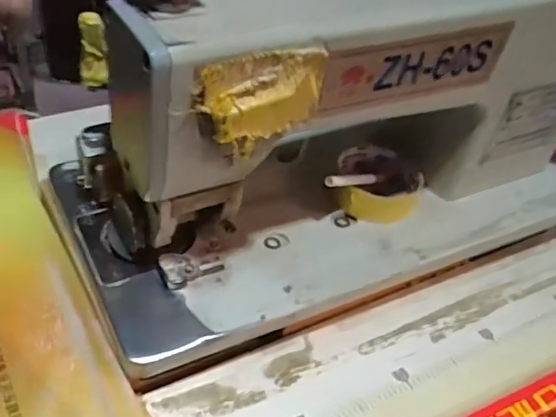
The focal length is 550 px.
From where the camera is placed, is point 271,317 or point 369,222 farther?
point 369,222

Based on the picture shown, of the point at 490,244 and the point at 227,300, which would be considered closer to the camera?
the point at 227,300

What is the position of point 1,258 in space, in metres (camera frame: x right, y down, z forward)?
(-0.232, 0.043, 0.436)

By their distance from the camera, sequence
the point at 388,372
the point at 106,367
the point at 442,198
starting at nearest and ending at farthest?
the point at 106,367 < the point at 388,372 < the point at 442,198

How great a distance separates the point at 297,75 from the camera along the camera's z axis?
1.161 ft

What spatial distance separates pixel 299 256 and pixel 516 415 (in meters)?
0.208

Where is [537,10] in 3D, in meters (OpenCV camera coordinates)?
(0.192, -0.150, 0.459)

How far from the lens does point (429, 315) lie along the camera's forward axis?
536 mm

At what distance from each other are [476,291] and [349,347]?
0.162m

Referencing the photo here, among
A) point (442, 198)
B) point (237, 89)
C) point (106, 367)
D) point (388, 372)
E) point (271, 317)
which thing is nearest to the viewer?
point (237, 89)

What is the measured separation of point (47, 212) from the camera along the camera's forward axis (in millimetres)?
494

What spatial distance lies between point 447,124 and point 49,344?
1.321ft

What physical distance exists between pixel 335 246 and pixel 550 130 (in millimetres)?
249

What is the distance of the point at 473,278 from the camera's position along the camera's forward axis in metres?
0.576

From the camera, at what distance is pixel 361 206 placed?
1.721 feet

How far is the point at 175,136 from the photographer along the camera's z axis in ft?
1.118

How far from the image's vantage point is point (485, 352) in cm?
50.9

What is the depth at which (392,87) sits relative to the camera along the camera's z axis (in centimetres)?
42.2

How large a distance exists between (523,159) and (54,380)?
0.487m

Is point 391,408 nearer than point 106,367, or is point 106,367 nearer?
point 106,367

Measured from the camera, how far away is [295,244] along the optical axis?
1.616ft

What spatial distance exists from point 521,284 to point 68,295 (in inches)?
17.29

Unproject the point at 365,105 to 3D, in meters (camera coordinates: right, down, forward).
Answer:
(0.061, -0.074, 0.416)
